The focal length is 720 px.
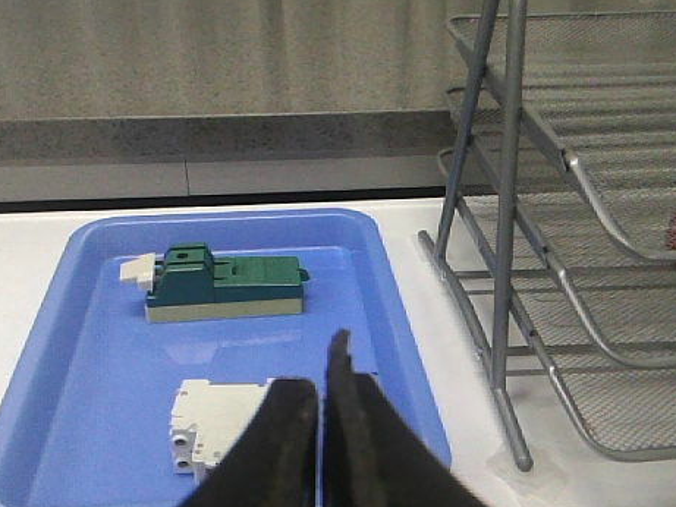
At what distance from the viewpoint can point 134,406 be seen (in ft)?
1.541

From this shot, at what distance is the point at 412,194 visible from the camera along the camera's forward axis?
73.6 centimetres

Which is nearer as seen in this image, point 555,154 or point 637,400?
point 555,154

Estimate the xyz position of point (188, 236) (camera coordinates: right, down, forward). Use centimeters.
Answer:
(-13.2, -1.5, 63.2)

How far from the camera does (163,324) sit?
0.545 metres

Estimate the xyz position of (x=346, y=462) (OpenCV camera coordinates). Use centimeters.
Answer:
(0.1, 2.6, 8.9)

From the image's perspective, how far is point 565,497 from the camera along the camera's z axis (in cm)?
42.0

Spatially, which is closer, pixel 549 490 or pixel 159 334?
pixel 549 490

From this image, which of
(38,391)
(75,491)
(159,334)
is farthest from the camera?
(159,334)

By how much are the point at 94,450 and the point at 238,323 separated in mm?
149

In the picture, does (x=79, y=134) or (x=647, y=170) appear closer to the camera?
(x=647, y=170)

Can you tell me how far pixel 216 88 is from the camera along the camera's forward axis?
73.4 centimetres

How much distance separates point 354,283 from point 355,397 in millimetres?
494

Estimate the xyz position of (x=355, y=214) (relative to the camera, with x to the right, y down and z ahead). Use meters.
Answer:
(0.016, -0.035, 0.640)

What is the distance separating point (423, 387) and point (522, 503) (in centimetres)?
8.6

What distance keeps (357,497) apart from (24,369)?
43.4 cm

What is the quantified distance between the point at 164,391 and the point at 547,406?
256 millimetres

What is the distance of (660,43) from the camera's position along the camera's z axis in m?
0.617

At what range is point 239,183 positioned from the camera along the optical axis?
71.4cm

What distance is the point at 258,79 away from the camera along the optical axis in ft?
2.488

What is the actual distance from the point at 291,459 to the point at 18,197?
0.688 metres

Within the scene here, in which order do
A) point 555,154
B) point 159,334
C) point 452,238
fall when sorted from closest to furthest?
point 555,154, point 159,334, point 452,238

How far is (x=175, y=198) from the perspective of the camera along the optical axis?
2.353ft
